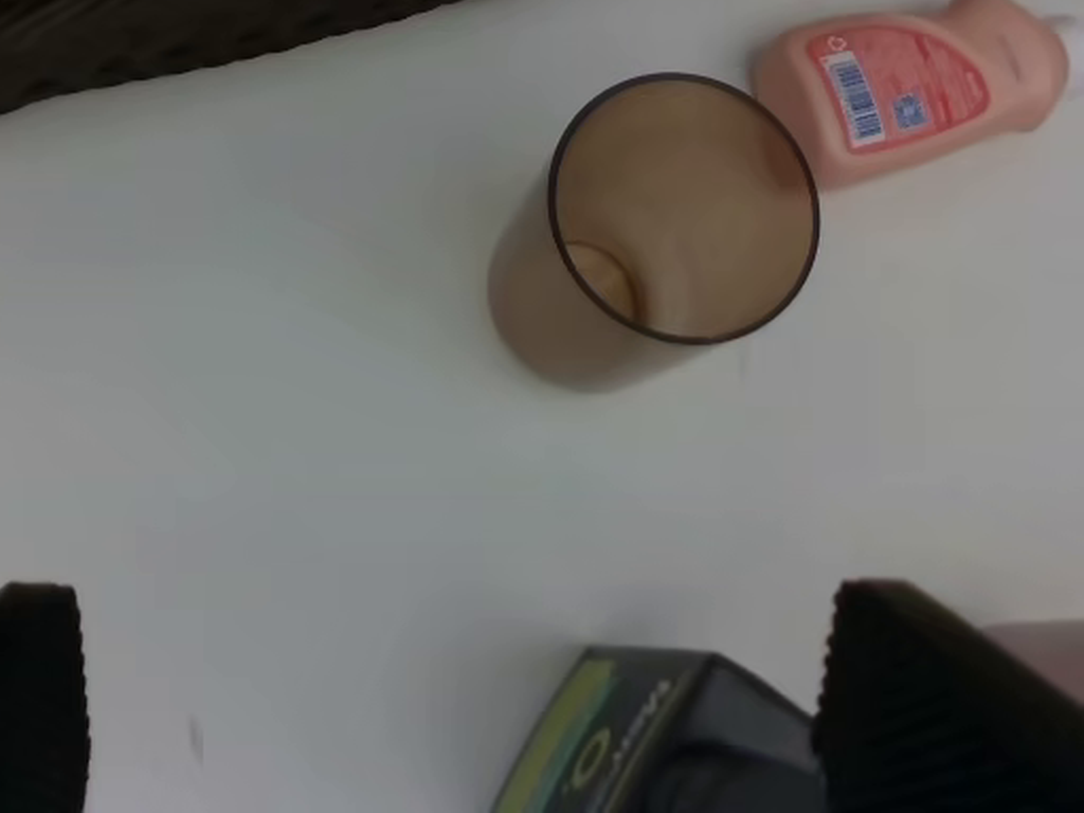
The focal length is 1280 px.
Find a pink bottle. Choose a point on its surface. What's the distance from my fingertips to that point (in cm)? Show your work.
Where the fingertips would meet: pixel (454, 625), depth ≈ 12.4 cm
Pink bottle: pixel (879, 94), depth ≈ 40.2 cm
Forward = object depth - fingertip depth = 40.2 - 12.4 = 27.8 cm
Right of the fingertips ≈ 14.0 cm
Down from the fingertips ≈ -9.8 cm
Straight-line distance = sqrt(forward^2 + right^2 + down^2) = sqrt(27.8^2 + 14.0^2 + (-9.8)^2) = 32.6 cm
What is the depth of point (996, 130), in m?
0.42
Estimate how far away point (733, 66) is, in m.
0.44
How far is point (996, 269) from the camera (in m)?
0.44
